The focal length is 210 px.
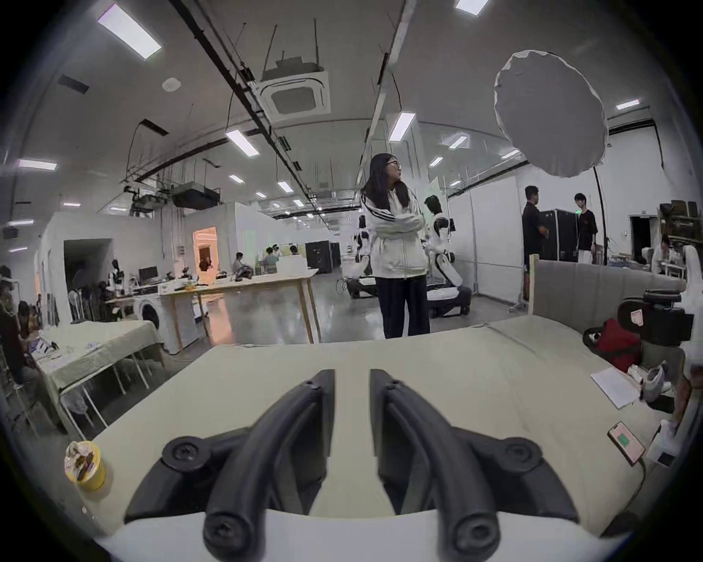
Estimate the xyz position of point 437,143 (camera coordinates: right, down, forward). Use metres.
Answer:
(2.988, -4.841, 5.845)

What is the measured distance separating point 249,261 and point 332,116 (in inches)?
211.11

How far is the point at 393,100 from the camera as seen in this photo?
13.649ft

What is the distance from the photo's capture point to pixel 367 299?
3.89 metres

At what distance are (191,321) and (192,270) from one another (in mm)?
5275

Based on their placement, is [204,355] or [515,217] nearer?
[204,355]

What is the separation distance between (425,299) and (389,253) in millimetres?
414

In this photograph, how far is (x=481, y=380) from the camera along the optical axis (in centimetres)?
57.7

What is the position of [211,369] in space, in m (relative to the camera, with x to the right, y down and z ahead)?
(-0.674, 0.421, 0.792)

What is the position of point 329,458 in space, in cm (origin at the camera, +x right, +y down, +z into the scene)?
(-5.3, 41.7, 37.3)

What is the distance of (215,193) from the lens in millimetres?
5716

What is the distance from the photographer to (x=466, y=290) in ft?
7.93

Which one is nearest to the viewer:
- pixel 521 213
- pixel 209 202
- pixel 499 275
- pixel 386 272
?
pixel 386 272

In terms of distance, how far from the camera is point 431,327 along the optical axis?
2.24 metres

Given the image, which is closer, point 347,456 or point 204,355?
point 347,456

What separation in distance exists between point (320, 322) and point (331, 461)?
2561mm

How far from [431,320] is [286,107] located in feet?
12.23

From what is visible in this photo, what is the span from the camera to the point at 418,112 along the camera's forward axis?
4.71 metres

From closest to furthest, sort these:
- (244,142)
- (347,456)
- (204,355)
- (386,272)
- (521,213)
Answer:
(347,456) < (204,355) < (386,272) < (521,213) < (244,142)

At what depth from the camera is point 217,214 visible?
5.88m

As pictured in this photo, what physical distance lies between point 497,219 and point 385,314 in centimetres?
245.2

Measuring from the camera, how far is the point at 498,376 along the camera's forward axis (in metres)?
0.57

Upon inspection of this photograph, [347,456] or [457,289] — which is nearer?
[347,456]
